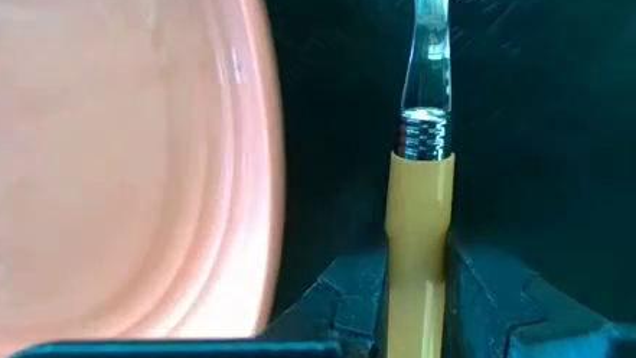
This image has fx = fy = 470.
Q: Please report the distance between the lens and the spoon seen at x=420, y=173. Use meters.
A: Around 0.09 m.
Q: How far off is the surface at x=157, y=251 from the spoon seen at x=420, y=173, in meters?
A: Approximately 0.08 m.
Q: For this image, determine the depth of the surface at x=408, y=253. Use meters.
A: Maybe 0.10 m.
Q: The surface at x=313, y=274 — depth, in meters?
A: Around 0.13 m.
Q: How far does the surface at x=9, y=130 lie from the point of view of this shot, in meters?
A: Close to 0.14 m.
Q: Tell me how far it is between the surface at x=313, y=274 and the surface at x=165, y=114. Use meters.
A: Close to 0.06 m.
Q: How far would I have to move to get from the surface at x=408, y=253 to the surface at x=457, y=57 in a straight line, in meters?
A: Close to 0.04 m.
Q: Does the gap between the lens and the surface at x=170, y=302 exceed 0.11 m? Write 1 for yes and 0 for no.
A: 1
